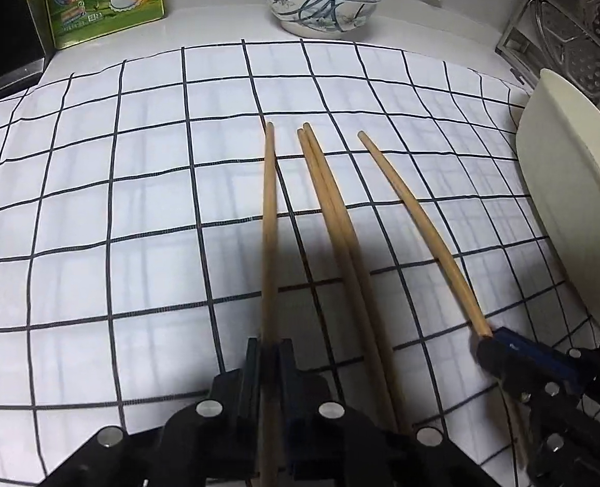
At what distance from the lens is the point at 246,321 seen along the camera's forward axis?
133 mm

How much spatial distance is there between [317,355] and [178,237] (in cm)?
8.6

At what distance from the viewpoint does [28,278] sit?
0.382ft

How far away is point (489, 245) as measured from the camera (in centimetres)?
18.3

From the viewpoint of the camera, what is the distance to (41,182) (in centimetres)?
14.2

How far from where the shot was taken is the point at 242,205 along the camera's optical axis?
0.16 metres

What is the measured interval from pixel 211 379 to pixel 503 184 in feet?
0.82

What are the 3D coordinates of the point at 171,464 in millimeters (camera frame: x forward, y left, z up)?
(51, 26, -47)

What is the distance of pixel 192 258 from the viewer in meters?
0.14

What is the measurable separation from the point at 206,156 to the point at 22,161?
5.10 inches

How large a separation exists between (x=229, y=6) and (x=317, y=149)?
0.26m

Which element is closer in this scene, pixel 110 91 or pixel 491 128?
pixel 110 91

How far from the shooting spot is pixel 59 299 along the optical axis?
11.8 cm

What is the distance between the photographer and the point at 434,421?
0.12 meters

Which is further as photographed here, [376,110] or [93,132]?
[376,110]

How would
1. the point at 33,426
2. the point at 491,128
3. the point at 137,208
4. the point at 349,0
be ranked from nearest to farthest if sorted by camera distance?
the point at 33,426 → the point at 137,208 → the point at 349,0 → the point at 491,128

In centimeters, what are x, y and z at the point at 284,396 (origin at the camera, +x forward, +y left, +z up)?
(8.2, 0.4, -4.3)
